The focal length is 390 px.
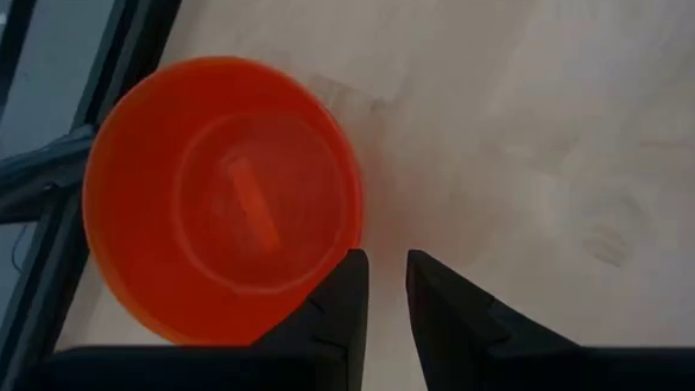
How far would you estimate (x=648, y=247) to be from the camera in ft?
0.574

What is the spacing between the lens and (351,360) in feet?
0.197

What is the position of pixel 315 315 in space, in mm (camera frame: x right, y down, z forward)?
(-6, 21, 67)

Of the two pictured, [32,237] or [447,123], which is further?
[32,237]

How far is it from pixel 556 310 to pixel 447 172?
8.6 centimetres

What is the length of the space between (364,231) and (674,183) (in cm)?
14.7

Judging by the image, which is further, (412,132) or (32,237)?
(32,237)

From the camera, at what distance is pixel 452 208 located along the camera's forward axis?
0.622 feet

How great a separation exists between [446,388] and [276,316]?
4.74 inches

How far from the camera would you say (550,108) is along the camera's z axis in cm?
18.0

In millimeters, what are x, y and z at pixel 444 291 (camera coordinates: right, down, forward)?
(20, 19, 77)

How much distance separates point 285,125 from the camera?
0.189 meters

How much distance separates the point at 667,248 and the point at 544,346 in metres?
0.168

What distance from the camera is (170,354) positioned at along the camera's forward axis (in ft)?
0.115

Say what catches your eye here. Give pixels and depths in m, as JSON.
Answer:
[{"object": "small red bowl", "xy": [223, 196], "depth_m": 0.203}]

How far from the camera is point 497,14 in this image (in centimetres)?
18.2

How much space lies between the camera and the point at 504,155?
0.184 metres

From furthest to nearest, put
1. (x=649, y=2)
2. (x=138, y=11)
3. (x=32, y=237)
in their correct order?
(x=32, y=237), (x=138, y=11), (x=649, y=2)
